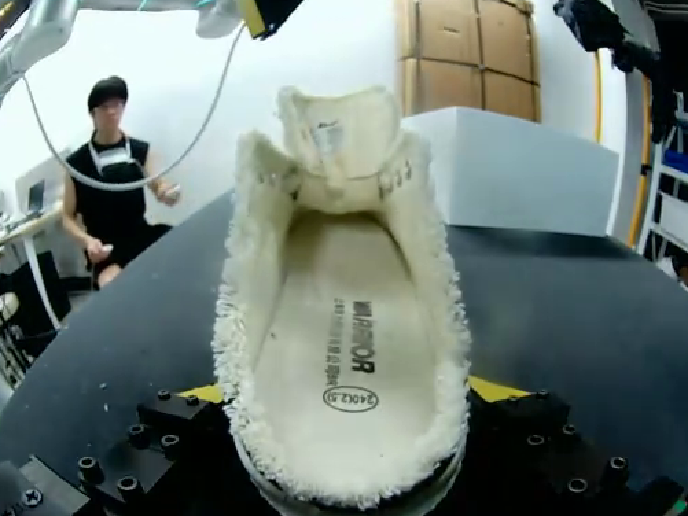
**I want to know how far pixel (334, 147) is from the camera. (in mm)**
About 174 mm

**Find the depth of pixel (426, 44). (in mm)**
About 1113 mm

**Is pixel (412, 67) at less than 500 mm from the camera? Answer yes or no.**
No

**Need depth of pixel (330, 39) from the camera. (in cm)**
About 118.0 cm

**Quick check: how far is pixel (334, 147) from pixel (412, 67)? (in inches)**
About 53.3 in

